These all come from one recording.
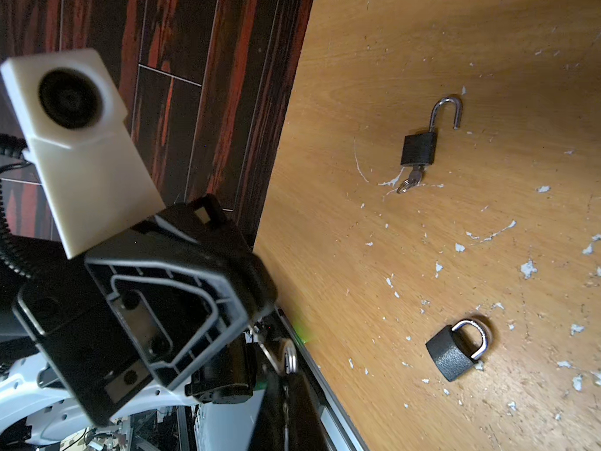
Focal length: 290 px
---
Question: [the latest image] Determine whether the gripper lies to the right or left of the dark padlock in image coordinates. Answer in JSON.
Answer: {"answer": "left"}

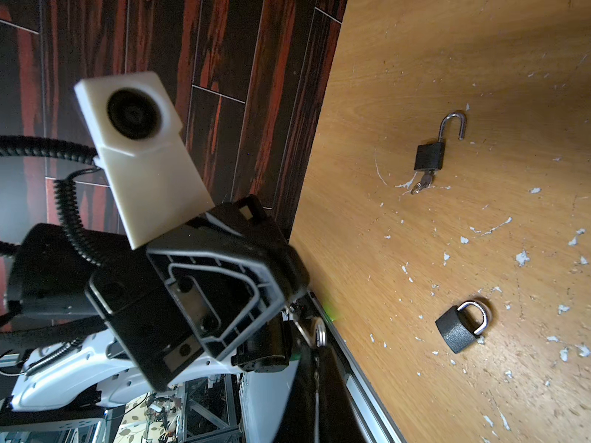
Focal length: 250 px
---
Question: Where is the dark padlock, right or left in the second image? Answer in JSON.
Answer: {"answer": "right"}

